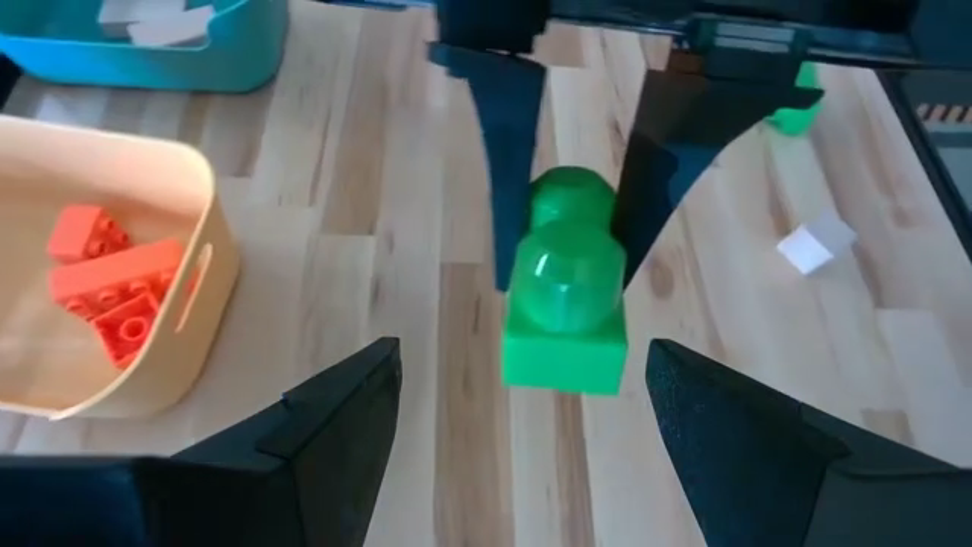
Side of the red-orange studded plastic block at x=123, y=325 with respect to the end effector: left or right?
Left
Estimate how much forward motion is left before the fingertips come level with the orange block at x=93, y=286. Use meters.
0.155 m
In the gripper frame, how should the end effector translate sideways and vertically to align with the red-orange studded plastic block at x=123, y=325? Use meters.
0.215 m to the left, 0.062 m down
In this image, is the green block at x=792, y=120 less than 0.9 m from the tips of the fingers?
Yes
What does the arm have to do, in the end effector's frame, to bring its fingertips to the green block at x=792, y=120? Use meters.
0.239 m to the right, 0.040 m up, 0.329 m forward
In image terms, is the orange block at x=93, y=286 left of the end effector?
Yes
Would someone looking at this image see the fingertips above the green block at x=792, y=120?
No
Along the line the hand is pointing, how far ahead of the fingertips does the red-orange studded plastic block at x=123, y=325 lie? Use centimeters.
14.9 cm
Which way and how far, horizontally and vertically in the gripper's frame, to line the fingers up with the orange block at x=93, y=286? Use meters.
0.231 m to the left, 0.041 m down
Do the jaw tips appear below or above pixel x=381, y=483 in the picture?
Above
